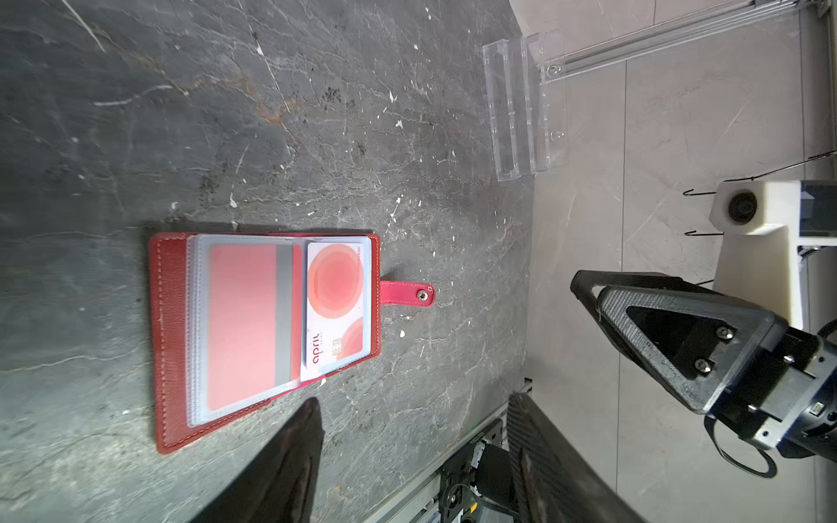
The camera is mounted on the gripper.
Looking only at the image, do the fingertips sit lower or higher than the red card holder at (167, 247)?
Lower

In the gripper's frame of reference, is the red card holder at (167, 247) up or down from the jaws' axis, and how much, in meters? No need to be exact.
0.02 m up

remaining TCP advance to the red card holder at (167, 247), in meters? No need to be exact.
~0.07 m

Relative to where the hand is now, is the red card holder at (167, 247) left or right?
Left

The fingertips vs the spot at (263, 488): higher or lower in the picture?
Higher

